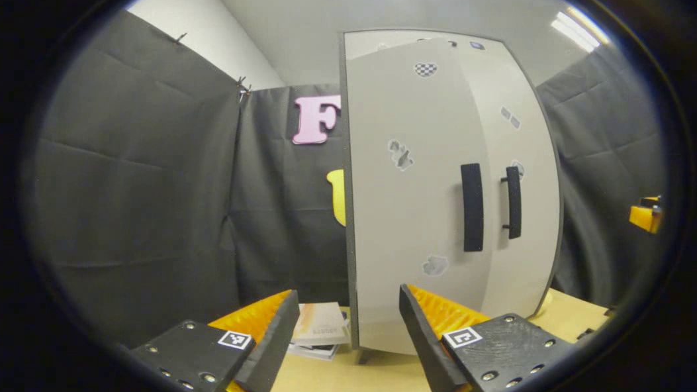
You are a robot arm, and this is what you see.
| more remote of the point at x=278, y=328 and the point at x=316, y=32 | point at x=316, y=32 |
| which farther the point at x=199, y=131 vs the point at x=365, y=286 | point at x=199, y=131 |
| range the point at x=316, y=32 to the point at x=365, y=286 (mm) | 2643 |
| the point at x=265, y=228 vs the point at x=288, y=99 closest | point at x=265, y=228 |
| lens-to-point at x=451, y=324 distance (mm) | 82 |
